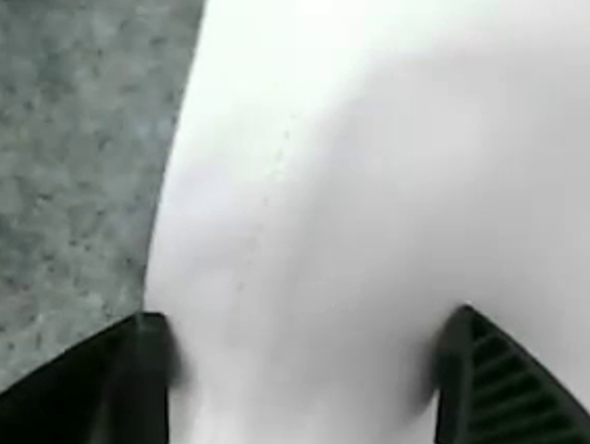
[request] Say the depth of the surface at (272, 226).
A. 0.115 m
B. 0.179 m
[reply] A.
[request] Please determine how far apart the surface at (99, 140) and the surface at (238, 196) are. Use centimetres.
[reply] 1.8 cm
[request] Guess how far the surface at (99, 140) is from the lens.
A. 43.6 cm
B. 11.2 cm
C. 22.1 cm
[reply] B.
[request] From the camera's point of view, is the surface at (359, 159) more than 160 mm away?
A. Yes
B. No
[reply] B.
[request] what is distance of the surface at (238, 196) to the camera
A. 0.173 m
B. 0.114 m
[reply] B.
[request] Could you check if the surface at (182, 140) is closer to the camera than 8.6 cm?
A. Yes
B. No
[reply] B.
